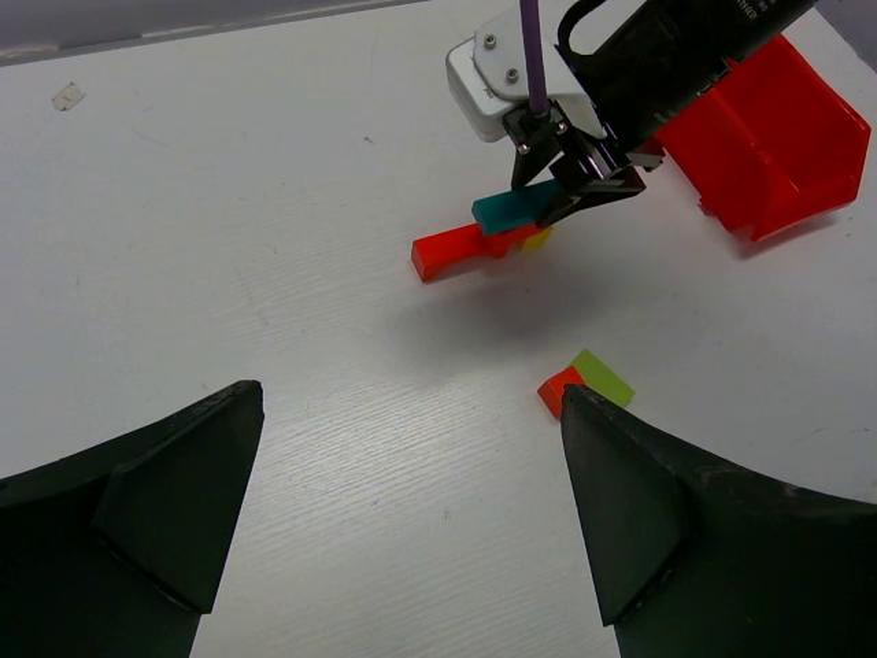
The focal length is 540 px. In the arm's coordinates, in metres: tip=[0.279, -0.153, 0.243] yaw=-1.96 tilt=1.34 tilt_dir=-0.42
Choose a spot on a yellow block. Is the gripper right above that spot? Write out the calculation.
Yellow block: at (537, 240)
Going straight down, the gripper lands at: (372, 512)
Gap right in the image ~ 0.125 m
Gap up in the image ~ 0.219 m
Image right, in the arm's axes = (cos(yaw), sin(yaw)) = (cos(-1.96), sin(-1.96)) = (-0.379, -0.925)
Image up, in the arm's axes = (-sin(yaw), cos(yaw)) = (0.925, -0.379)
Move = gap right * image right + gap up * image up = 0.125 * (-0.379, -0.925) + 0.219 * (0.925, -0.379) = (0.155, -0.199) m
Target = tip + move = (0.279, -0.153) + (0.155, -0.199) = (0.434, -0.352) m
Distance to move = sqrt(0.155**2 + (-0.199)**2) = 0.252 m
Lined up (within 0.02 m)? 0.252 >= 0.02, so no
